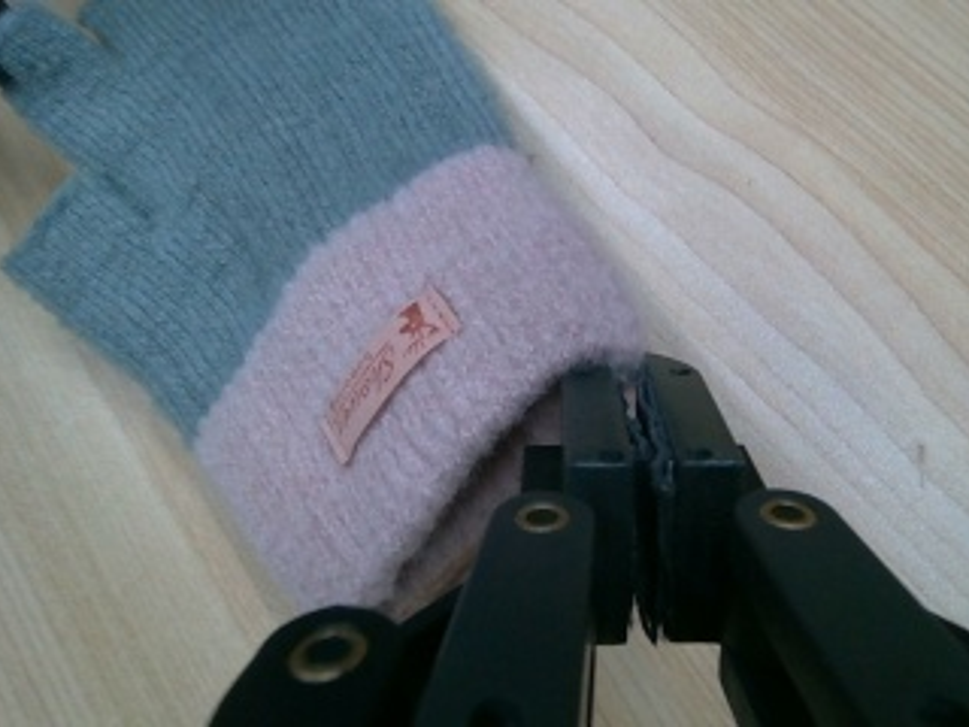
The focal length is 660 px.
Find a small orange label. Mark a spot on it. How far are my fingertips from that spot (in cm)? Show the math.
Where the fingertips would meet: pixel (623, 401), depth ≈ 11.2 cm
Small orange label: pixel (389, 374), depth ≈ 12.1 cm
Forward = object depth - fingertip depth = 12.1 - 11.2 = 0.9 cm
Right of the fingertips ≈ -4.2 cm
Down from the fingertips ≈ -0.5 cm
Straight-line distance = √(forward² + right² + down²) = √(0.9² + (-4.2)² + (-0.5)²) = 4.3 cm
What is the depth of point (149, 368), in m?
0.129
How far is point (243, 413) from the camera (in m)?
0.123
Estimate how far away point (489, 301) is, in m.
0.108
